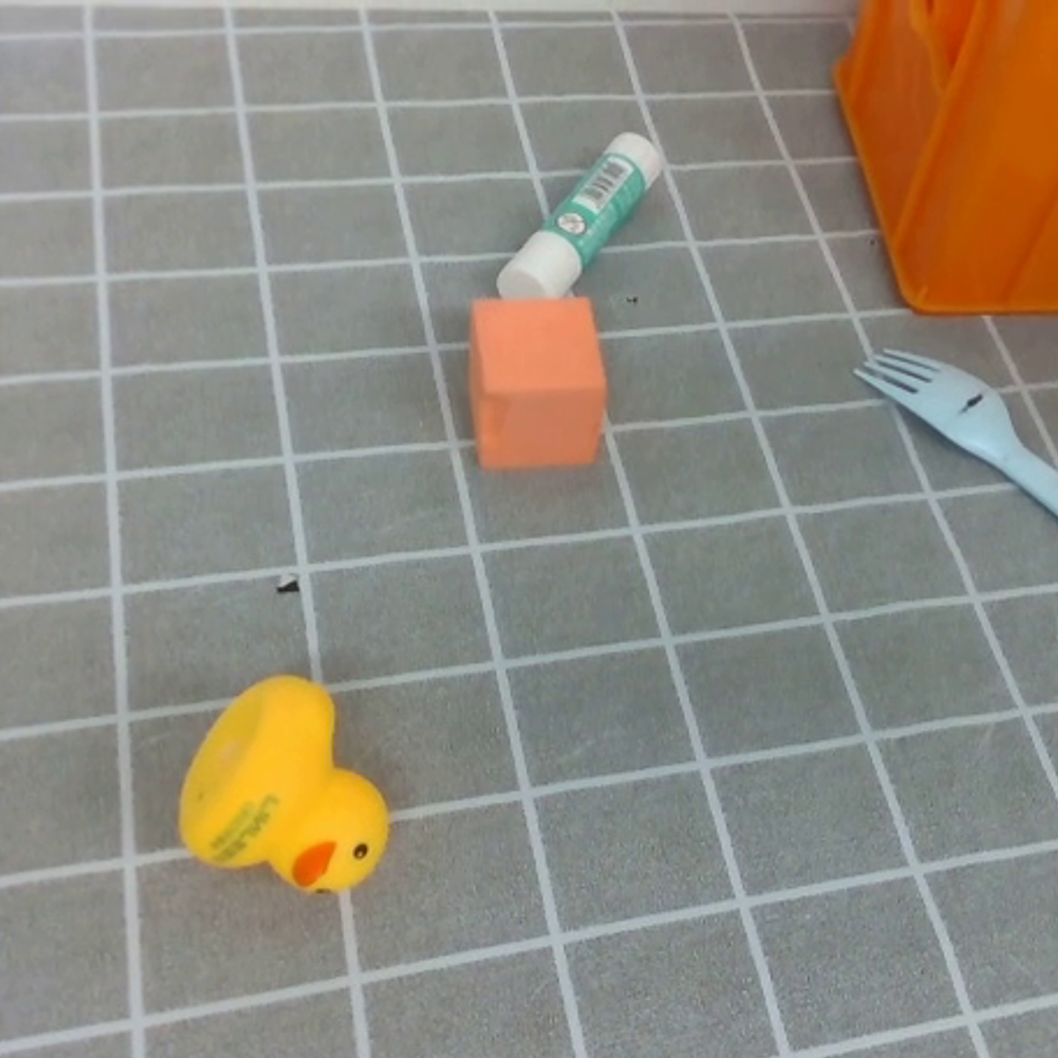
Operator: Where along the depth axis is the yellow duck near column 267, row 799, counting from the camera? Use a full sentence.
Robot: Relative to the camera, the yellow duck near column 267, row 799 sits at a depth of 12.7 in.
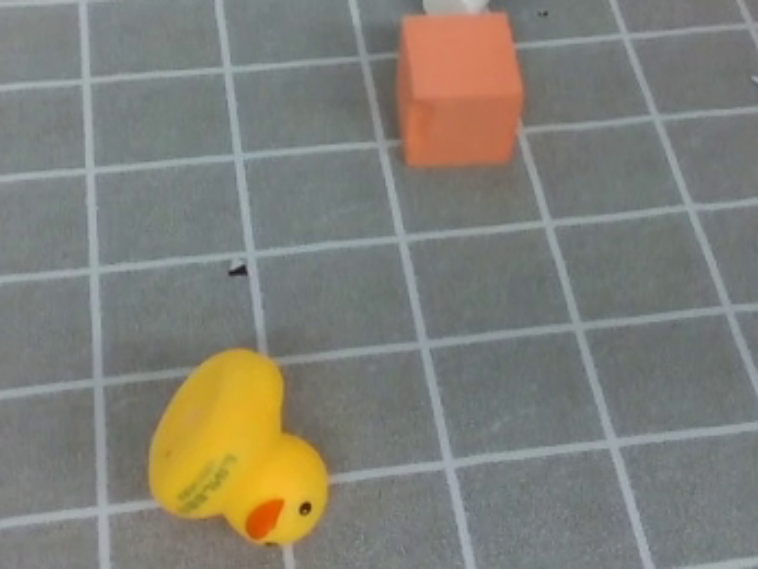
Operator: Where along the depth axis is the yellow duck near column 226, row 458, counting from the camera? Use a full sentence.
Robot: Relative to the camera, the yellow duck near column 226, row 458 sits at a depth of 13.4 in.
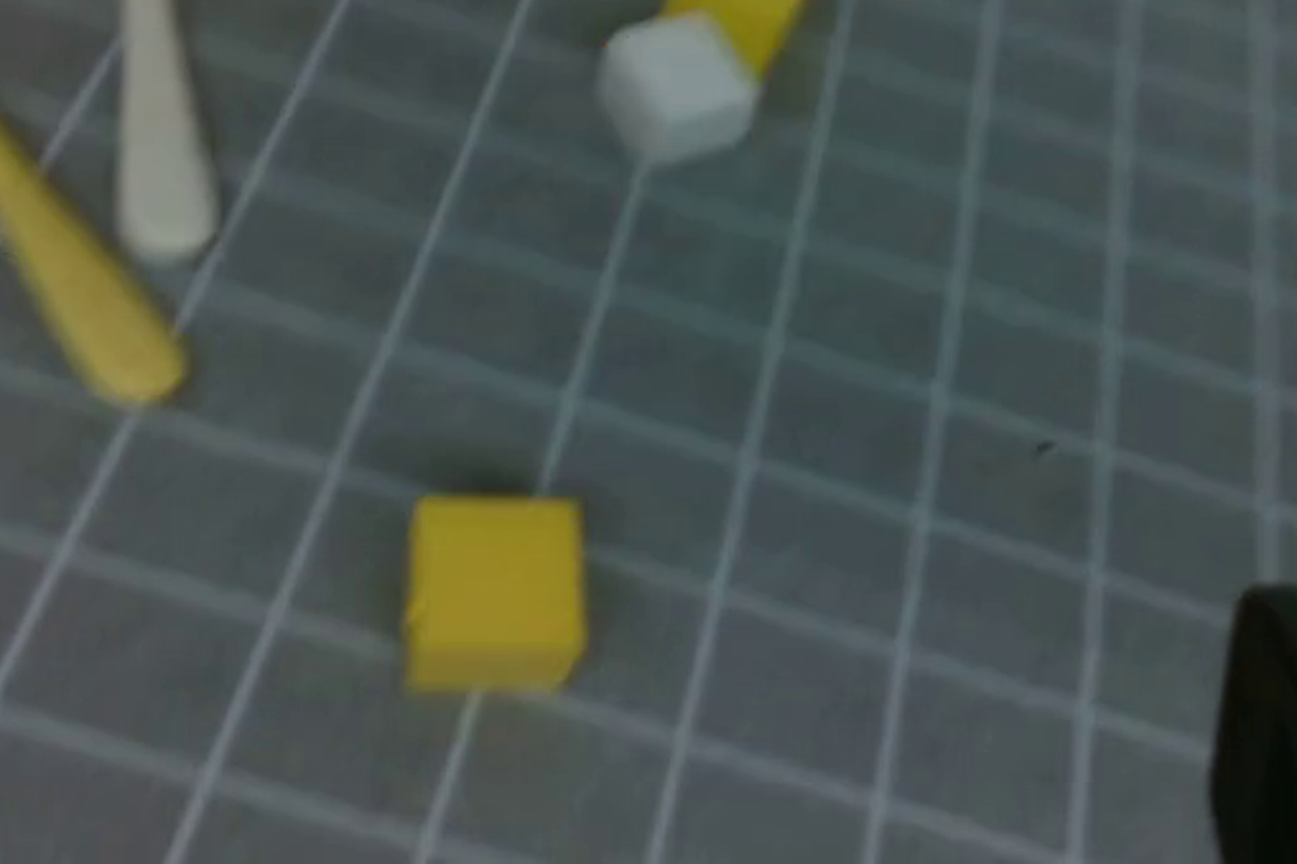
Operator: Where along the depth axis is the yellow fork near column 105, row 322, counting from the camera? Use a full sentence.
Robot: Relative to the camera, the yellow fork near column 105, row 322 sits at a depth of 14.5 in.
